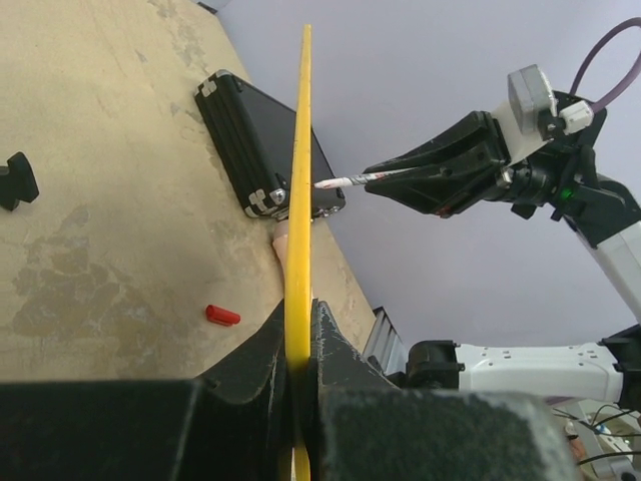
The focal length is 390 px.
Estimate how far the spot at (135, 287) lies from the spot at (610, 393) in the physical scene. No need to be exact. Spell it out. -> fifty-five centimetres
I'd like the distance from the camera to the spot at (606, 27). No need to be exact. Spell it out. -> sixty-five centimetres
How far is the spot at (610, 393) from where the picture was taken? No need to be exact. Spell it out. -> forty-eight centimetres
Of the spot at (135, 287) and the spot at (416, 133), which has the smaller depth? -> the spot at (135, 287)
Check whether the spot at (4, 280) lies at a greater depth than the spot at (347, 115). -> nope
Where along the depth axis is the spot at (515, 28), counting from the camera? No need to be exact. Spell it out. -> sixty-nine centimetres
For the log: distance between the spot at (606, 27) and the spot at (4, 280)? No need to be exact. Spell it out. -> eighty-seven centimetres
